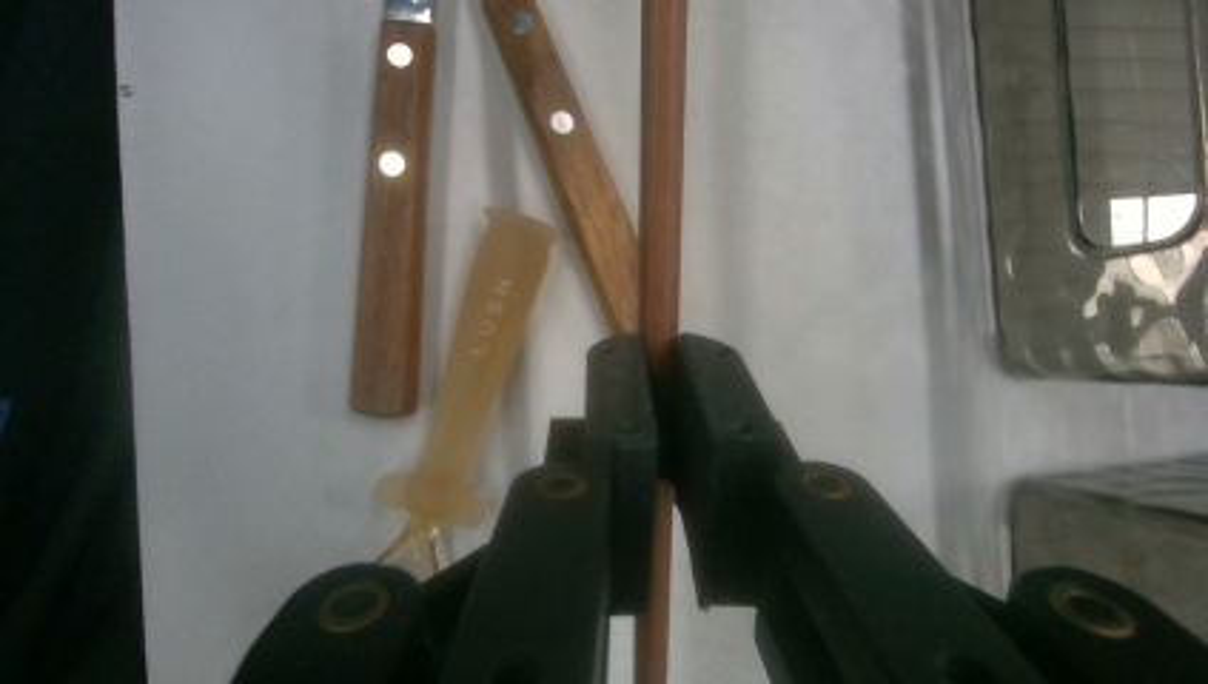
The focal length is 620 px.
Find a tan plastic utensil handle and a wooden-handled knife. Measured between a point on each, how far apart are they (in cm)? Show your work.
Tan plastic utensil handle: at (434, 491), depth ≈ 15.3 cm
Wooden-handled knife: at (397, 180), depth ≈ 15.1 cm
Gap across the image ≈ 7.7 cm
Depth gap = 15.3 − 15.1 = 0.2 cm
Straight-line distance = √(gap across the image² + depth gap²) = √(7.7² + 0.2²) = 7.7 cm
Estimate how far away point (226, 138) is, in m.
0.154
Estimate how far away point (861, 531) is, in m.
0.060
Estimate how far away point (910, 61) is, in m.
0.191
